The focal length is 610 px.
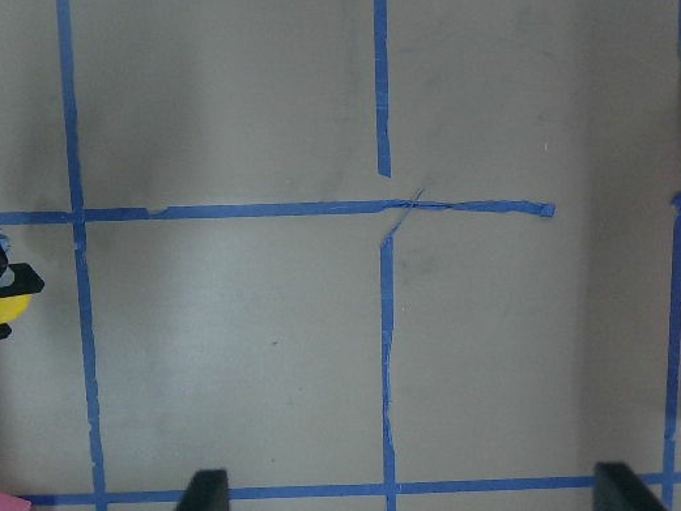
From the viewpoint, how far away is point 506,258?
0.484 meters

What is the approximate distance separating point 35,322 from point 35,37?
22.2cm

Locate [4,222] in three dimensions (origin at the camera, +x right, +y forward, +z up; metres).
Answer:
(-0.265, 0.488, 0.026)

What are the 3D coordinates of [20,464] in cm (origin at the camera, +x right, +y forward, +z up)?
(-26.7, 51.3, -17.5)

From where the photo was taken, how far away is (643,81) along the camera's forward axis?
0.465 meters

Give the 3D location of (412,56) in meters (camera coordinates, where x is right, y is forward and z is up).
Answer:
(0.055, 0.466, 0.153)

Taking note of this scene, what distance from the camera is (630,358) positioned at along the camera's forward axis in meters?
0.493

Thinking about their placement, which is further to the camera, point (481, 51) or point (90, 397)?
point (90, 397)

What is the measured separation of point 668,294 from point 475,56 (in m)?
0.248

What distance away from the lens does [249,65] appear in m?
0.470

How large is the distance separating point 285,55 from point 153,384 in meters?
0.284

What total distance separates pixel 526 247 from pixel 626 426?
0.580 feet

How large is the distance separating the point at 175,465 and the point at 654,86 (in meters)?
0.493

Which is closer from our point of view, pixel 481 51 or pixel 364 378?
pixel 481 51

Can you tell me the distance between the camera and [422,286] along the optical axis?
48.8 centimetres

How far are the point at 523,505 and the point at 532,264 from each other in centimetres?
20.7

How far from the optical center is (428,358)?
19.51 inches

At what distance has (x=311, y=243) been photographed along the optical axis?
19.11 inches

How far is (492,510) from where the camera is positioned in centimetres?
51.1

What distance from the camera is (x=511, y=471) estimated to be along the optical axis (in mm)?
507
